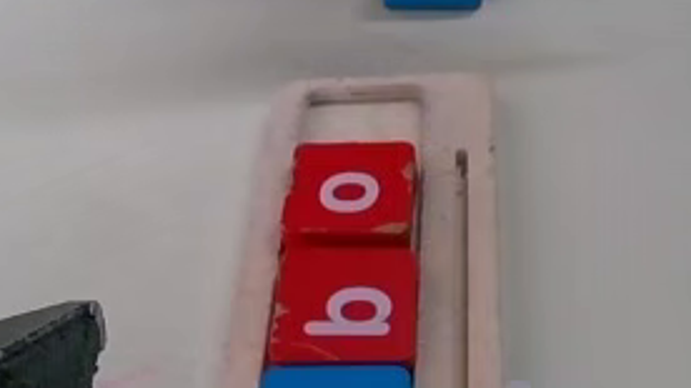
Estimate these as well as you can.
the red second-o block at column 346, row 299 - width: 31 millimeters
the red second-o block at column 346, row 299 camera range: 213 millimeters
